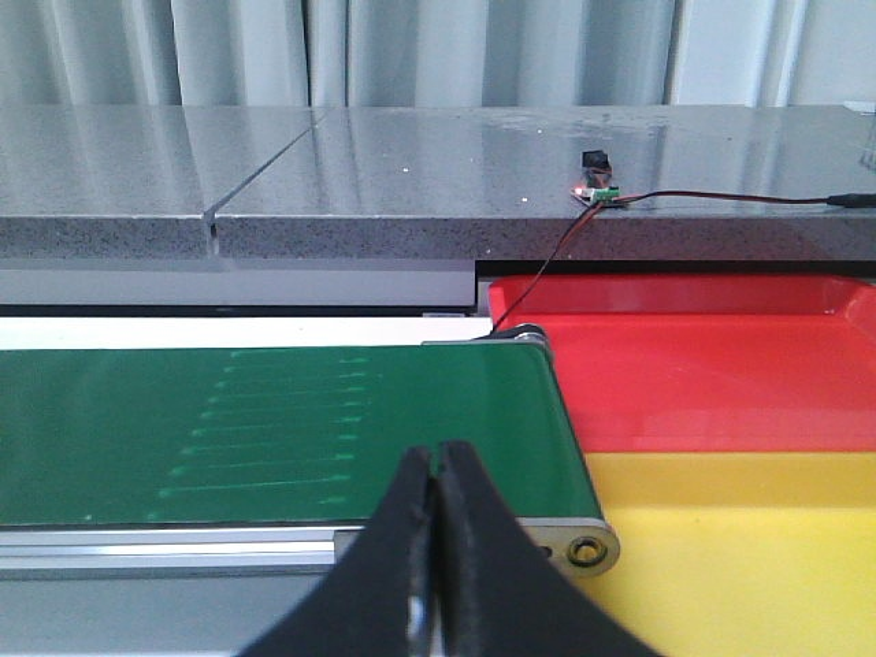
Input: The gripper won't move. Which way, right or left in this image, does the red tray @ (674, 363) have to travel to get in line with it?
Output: left
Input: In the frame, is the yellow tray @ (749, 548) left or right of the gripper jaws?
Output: right
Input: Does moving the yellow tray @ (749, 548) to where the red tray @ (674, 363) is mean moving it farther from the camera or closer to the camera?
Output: farther
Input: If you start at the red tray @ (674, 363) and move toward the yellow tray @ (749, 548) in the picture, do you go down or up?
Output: down
